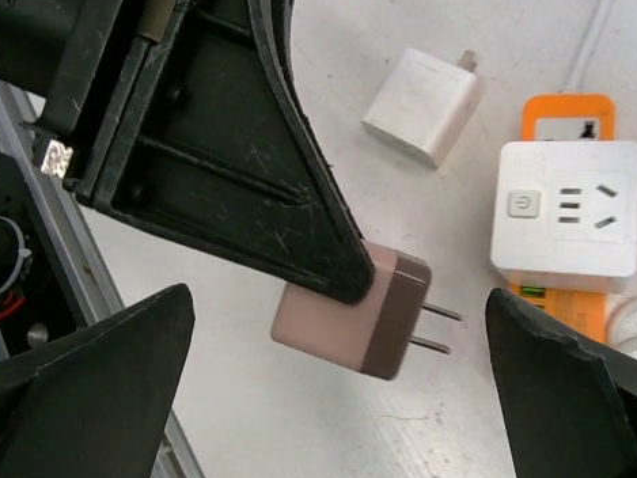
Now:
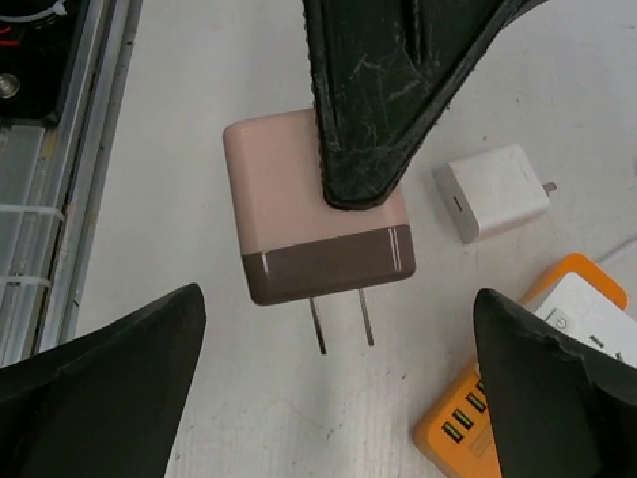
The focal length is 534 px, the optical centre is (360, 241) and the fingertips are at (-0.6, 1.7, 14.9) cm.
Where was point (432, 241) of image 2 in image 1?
[408, 188]
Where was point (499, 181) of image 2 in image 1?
[413, 97]
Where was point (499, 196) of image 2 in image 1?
[423, 110]
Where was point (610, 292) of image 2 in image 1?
[589, 108]
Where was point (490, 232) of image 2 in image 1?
[446, 144]
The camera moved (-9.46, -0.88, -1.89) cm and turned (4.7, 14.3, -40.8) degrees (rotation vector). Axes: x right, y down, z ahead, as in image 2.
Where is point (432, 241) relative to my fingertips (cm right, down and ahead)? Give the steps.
Same point in image 1: (408, 188)
Lens distortion: small
Corrected for the turn = (408, 188) rotated by (-4.7, -14.3, 40.8) degrees = (293, 227)
Parallax in x = 293 - 432 = -139 px
Pixels from centre = 293 - 360 = -67 px
Depth = (focal length * move right - pixels from centre * move ahead) / parallax = (534 * (-9.46) - (-67) * (-1.89)) / (-139) = (-5051.64 - 126.63) / (-139) = -5178.27 / (-139) = 37.3 cm
Right of the camera = (x - centre x) * depth / focal length = (432 - 360) * 37.3 / 534 = 5.0 cm
Down from the camera = (y - centre y) * depth / focal length = (241 - 241) * 37.3 / 534 = 0.0 cm
From the fingertips = (right, down, depth) - fingertips = (5.0, 0.0, 37.3) - (-0.6, 1.7, 14.9) = (5.6, -1.7, 22.4) cm
Is that point where the fingertips would close? no
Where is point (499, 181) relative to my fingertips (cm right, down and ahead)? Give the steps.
Same point in image 1: (413, 97)
Lens distortion: small
Corrected for the turn = (413, 97) rotated by (-4.7, -14.3, 40.8) degrees = (355, 164)
Parallax in x = 355 - 499 = -144 px
Pixels from centre = 355 - 360 = -5 px
Depth = (focal length * move right - pixels from centre * move ahead) / parallax = (534 * (-9.46) - (-5) * (-1.89)) / (-144) = (-5051.64 - 9.45) / (-144) = -5061.09 / (-144) = 35.1 cm
Right of the camera = (x - centre x) * depth / focal length = (499 - 360) * 35.1 / 534 = 9.1 cm
Down from the camera = (y - centre y) * depth / focal length = (181 - 241) * 35.1 / 534 = -3.9 cm
From the fingertips = (right, down, depth) - fingertips = (9.1, -3.9, 35.1) - (-0.6, 1.7, 14.9) = (9.7, -5.6, 20.2) cm
Is that point where the fingertips would close? no
